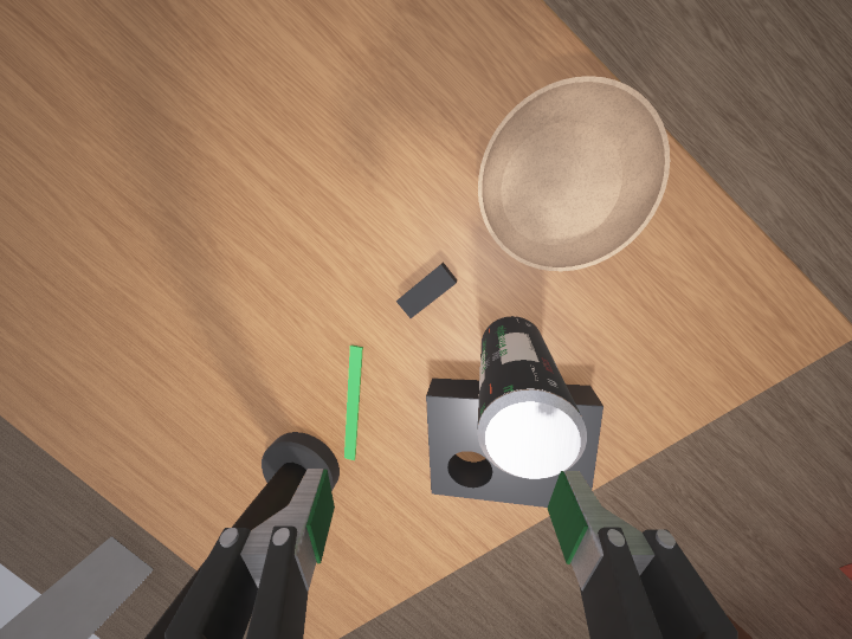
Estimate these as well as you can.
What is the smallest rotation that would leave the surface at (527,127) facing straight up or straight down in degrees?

About 50°.

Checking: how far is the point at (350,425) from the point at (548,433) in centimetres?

About 24 cm.

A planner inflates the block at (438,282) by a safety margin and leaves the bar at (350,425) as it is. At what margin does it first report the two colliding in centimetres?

About 6 cm.

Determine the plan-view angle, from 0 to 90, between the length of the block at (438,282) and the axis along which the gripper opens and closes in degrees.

About 41°.

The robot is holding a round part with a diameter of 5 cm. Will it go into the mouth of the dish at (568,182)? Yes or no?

Yes.

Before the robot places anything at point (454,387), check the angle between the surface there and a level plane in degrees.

About 90°.

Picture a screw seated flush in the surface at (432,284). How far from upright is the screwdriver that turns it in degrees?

About 0°.

